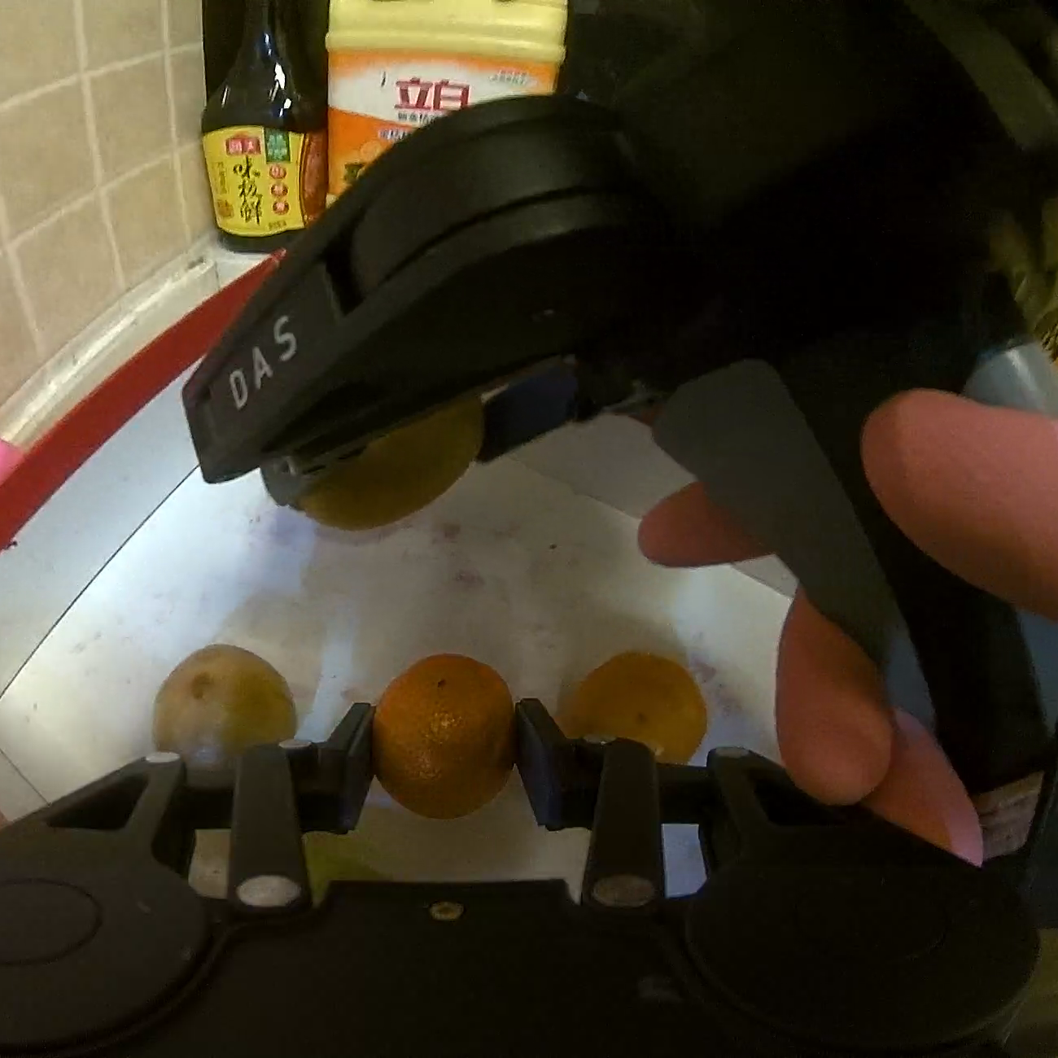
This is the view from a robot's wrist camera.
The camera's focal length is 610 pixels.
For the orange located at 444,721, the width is 3.1 centimetres.
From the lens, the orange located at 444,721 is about 12.1 centimetres away.
